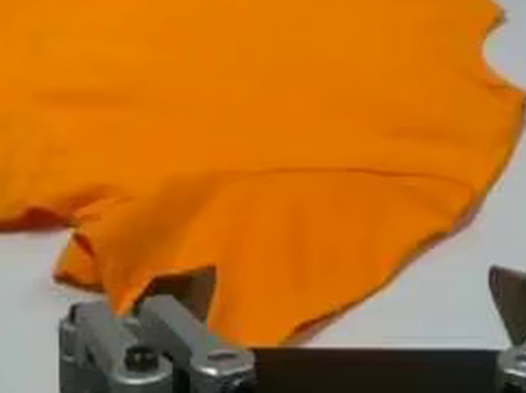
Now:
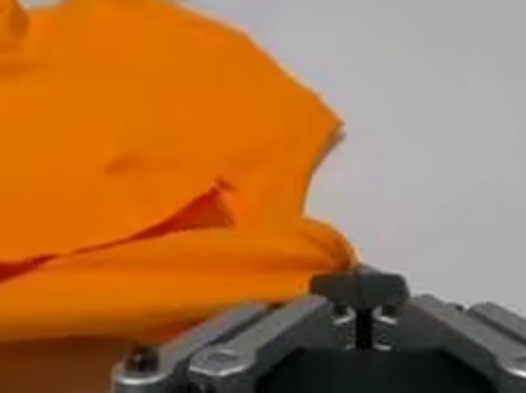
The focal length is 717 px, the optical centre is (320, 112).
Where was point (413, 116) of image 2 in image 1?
out of view
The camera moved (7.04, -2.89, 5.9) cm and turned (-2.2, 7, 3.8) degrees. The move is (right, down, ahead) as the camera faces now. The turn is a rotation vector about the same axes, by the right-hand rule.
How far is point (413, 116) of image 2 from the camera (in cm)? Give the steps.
Match in image 1: out of view, so can't triangulate
Depth by eye ≈ 38.6 cm
